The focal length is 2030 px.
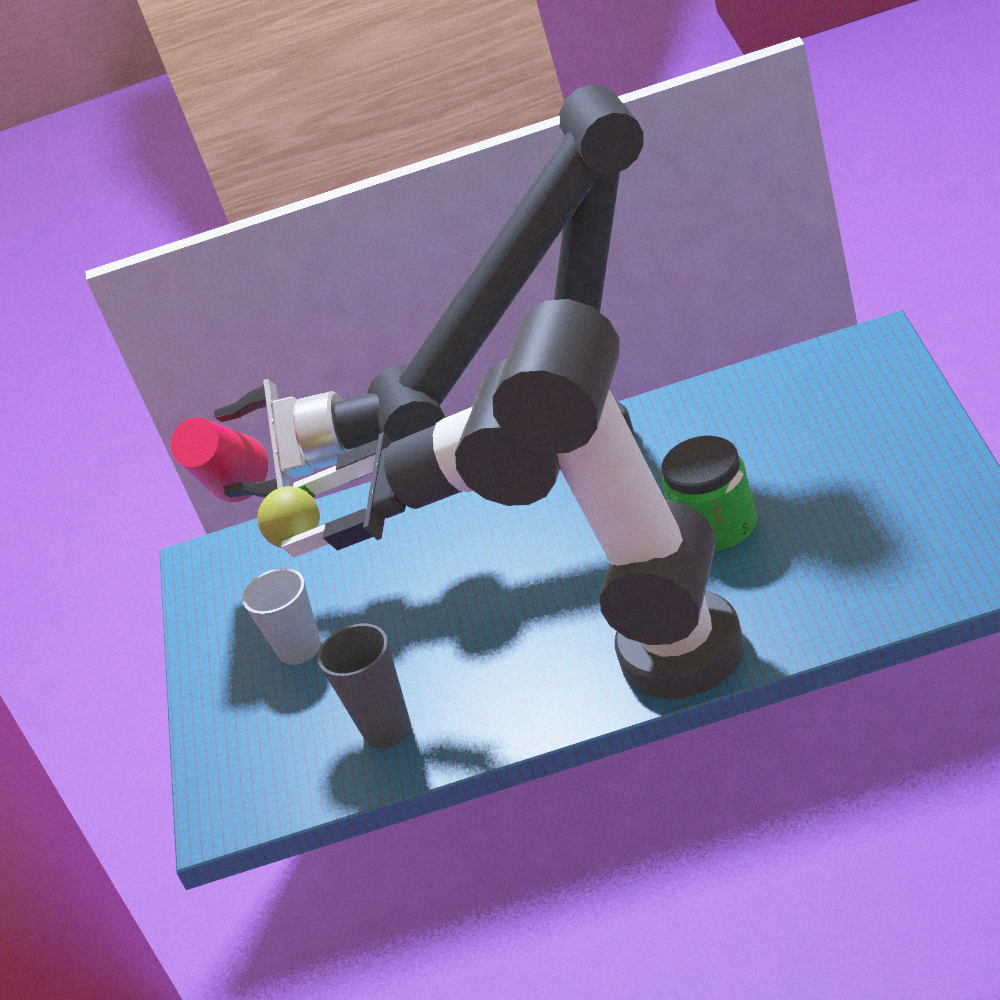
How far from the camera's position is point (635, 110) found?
245.4 cm

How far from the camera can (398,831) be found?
117.37 inches

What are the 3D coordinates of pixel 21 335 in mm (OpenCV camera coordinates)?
(-1035, -356, 4385)

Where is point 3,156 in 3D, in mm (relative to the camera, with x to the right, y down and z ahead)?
(-1247, -863, 5092)

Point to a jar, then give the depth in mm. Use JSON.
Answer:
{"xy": [712, 486], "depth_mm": 2020}

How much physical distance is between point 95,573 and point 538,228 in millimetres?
1844

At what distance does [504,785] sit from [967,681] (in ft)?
3.865

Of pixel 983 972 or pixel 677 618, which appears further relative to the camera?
pixel 983 972

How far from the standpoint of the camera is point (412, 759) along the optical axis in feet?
6.446

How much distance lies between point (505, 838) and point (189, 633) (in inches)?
33.99

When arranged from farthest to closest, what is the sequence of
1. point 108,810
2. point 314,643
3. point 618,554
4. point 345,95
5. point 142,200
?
1. point 142,200
2. point 345,95
3. point 108,810
4. point 314,643
5. point 618,554

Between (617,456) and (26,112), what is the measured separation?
3772 millimetres

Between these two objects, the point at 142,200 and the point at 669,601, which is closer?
the point at 669,601

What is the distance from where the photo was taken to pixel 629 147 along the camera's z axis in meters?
2.023

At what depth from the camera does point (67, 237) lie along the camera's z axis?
183.93 inches

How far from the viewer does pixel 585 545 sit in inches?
84.18

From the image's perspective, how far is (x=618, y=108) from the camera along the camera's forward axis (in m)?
2.009

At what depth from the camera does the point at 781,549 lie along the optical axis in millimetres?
2053
